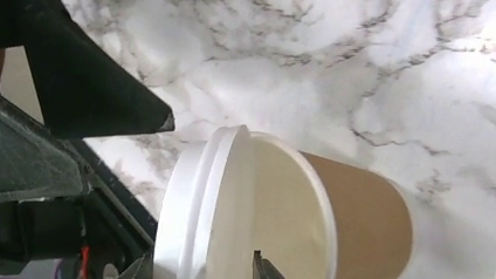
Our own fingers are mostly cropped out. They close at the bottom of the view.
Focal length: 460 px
whats the distance to the white lid at [204, 235] from the gripper fingers
Answer:
0.8 inches
